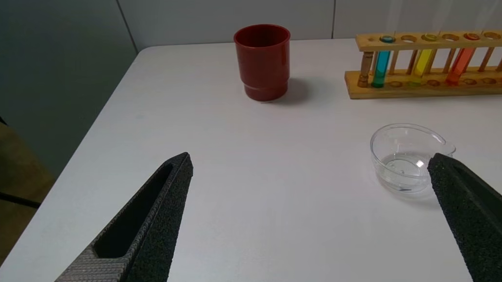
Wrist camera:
<question>Against the red cup, is the blue tube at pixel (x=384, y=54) positioned right or left in this shot?</question>
<answer>right</answer>
<question>Based on the photo, is the red cup narrow enough to grip with fingers that open to 200mm?</question>
<answer>yep</answer>
